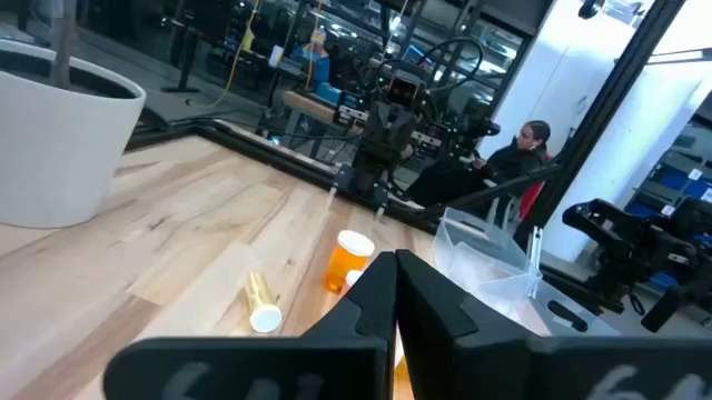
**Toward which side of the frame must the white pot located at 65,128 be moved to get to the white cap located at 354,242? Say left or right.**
right

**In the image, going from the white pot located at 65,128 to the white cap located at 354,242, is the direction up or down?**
down

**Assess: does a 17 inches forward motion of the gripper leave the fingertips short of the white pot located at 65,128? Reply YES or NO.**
NO

